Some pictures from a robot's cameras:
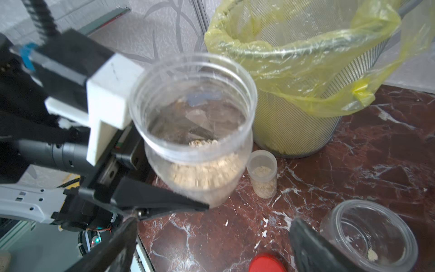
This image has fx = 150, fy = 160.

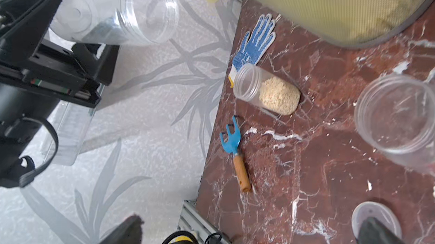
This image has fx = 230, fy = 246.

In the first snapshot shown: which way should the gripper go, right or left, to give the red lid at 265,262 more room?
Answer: left
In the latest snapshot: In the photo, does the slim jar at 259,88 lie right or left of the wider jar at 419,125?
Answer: left
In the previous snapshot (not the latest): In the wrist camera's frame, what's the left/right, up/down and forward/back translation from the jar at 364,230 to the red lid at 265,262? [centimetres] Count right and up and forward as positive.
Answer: -18.0, -5.6, +0.1
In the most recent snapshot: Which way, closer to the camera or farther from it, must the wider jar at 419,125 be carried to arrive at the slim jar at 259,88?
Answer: farther
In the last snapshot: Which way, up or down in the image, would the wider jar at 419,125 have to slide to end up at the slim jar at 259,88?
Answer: up
